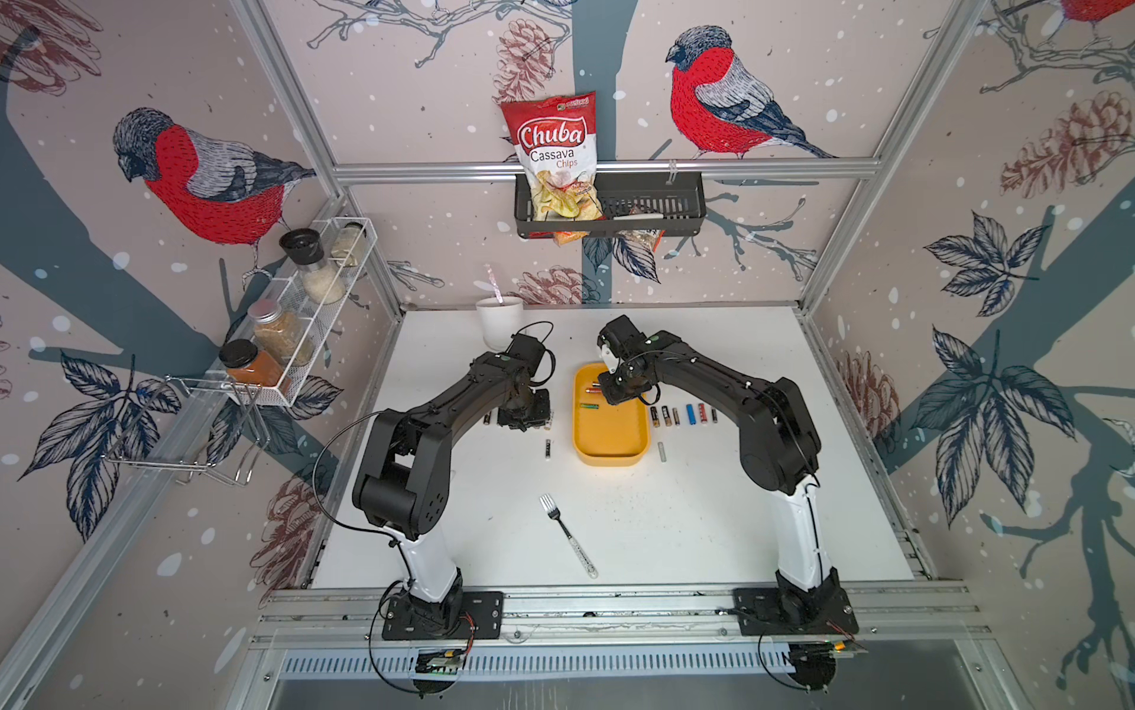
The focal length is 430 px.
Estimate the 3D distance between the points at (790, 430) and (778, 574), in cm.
26.6
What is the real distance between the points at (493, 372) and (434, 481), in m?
0.209
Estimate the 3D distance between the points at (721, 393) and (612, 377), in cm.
30.8
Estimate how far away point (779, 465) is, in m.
0.552
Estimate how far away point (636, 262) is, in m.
1.206
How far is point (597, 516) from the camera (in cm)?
86.2
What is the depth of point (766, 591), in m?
0.767
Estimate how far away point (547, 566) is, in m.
0.798
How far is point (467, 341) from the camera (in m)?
1.157
